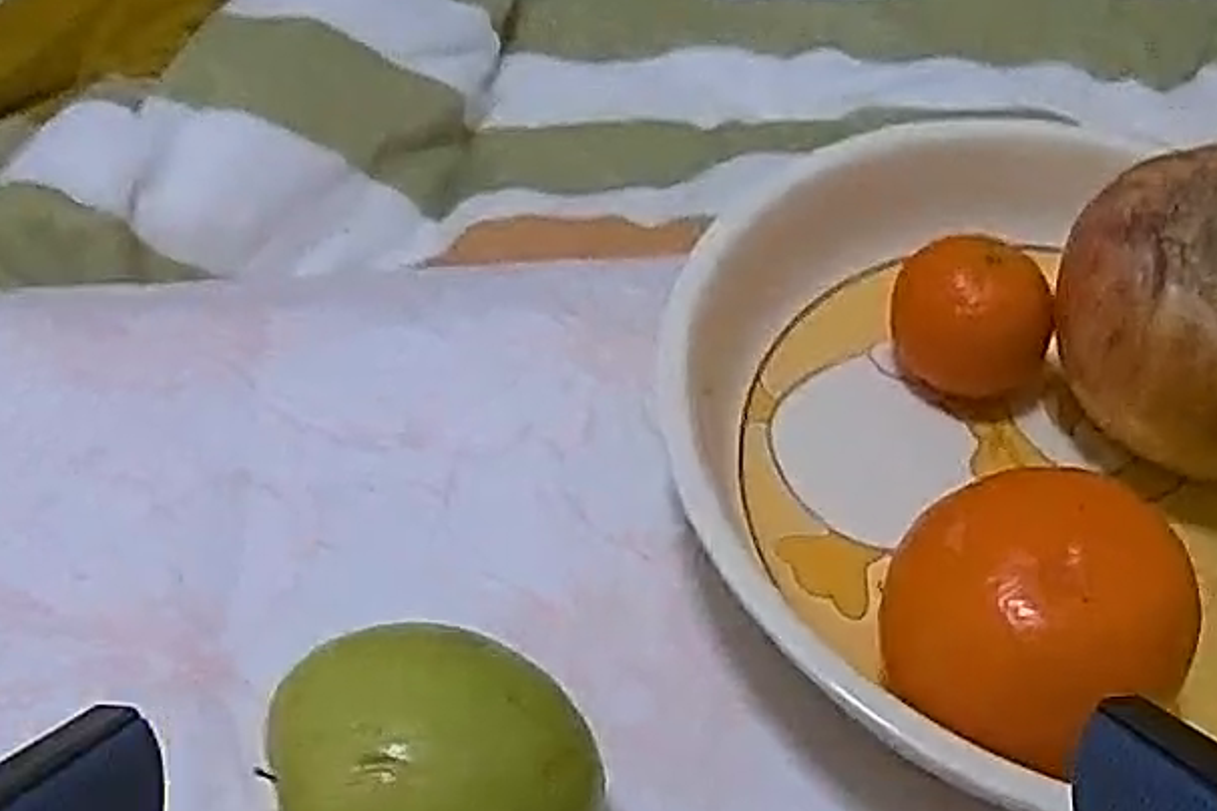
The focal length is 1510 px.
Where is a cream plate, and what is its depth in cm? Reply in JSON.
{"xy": [804, 454], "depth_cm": 31.9}
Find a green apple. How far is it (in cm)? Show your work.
Pixel: (436, 771)
Edges: (277, 805), (601, 771)
Apparent size = √((601 − 277)² + (805 − 771)²) = 326 px
Actual size ≈ 5.0 cm
Depth = focal length × actual size / apparent size = 1510 × 5.0 / 326 = 23.2 cm
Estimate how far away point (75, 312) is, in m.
0.344
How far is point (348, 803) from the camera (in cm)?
21.7
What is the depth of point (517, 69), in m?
0.762
